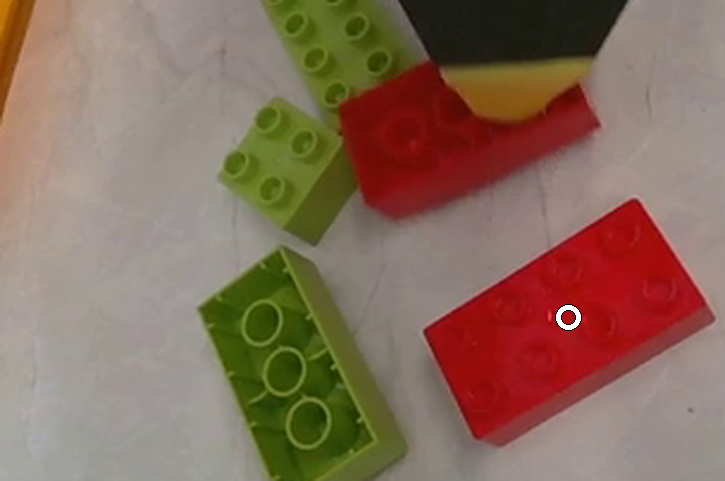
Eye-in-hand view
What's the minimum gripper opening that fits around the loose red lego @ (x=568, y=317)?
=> 3.5cm
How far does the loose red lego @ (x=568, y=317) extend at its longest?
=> 6.3cm
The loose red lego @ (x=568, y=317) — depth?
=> 22.5cm
